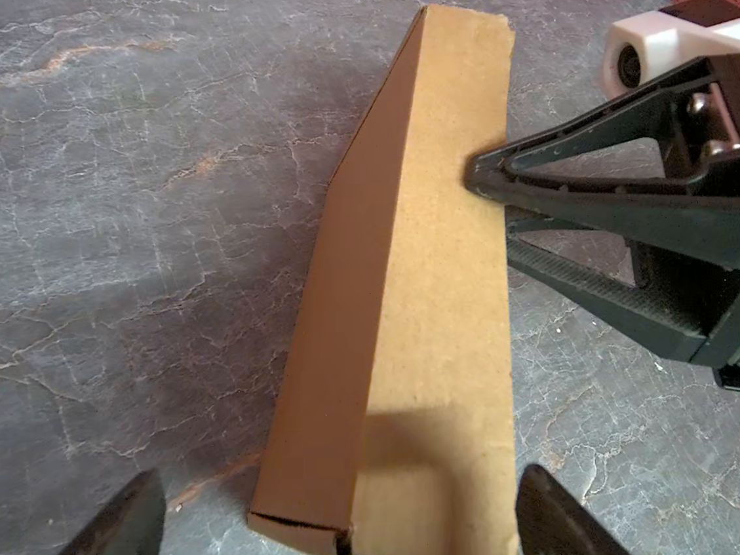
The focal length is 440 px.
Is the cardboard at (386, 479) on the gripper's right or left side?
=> Right for the cardboard at (386, 479).
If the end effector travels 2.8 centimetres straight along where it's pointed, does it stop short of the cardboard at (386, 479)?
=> No.
